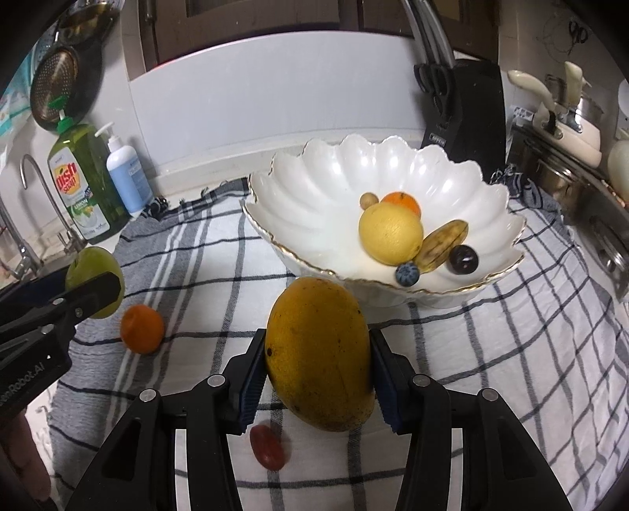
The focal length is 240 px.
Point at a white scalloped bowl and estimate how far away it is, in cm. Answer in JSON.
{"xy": [314, 189], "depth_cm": 30.3}
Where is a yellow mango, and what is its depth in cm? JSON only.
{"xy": [319, 350], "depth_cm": 9.2}
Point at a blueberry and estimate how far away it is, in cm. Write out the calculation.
Position in the image: (408, 273)
Edge pixels: (396, 281), (418, 268)
Apparent size = sqrt((418 - 396)^2 + (281 - 268)^2) = 26 px
Actual size: about 2.1 cm
Depth = focal length * actual size / apparent size = 240 * 2.1 / 26 = 19.4 cm
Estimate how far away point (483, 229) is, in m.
0.223
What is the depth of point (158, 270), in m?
0.251
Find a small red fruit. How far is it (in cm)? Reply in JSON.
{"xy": [268, 452], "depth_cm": 11.5}
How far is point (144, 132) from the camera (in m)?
0.300
